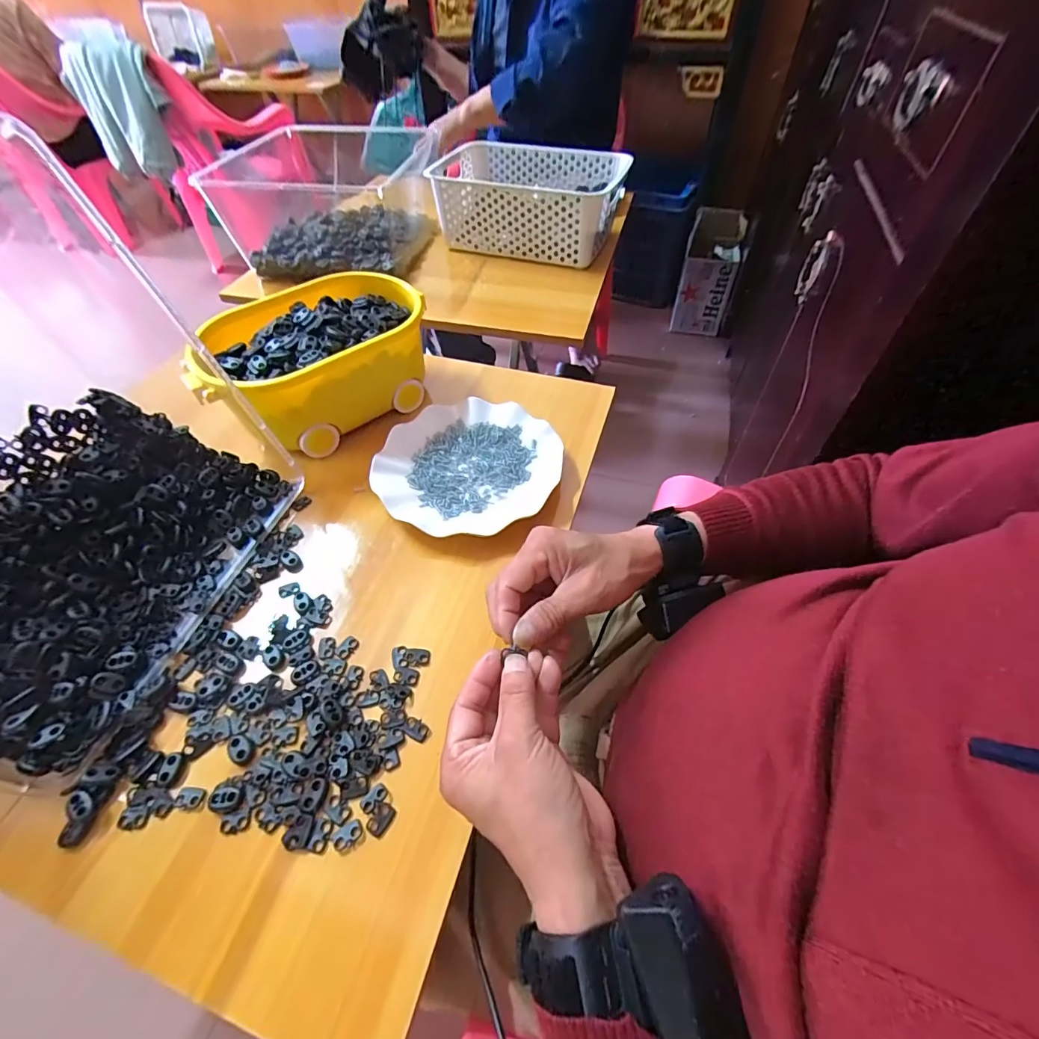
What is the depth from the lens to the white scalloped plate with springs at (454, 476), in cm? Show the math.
Edges: (370, 467), (563, 467)
Actual size parallel to the image plane ~ 19.7 cm
Size in pixels = 563 - 370 = 193 px
Focal length ~ 460 px
Depth = focal length * actual size / size in pixels = 460 * 19.7 / 193 = 47.0 cm
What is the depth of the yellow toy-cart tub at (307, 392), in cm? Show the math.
Edges: (181, 364), (425, 364)
Actual size parallel to the image plane ~ 27.0 cm
Size in pixels = 425 - 181 = 244 px
Depth = focal length * actual size / size in pixels = 460 * 27.0 / 244 = 50.9 cm
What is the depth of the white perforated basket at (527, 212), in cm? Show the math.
Edges: (424, 172), (625, 191)
Actual size parallel to the image plane ~ 35.1 cm
Size in pixels = sqrt((625 - 424)**2 + (191 - 172)**2) = 202 px
Depth = focal length * actual size / size in pixels = 460 * 35.1 / 202 = 79.9 cm
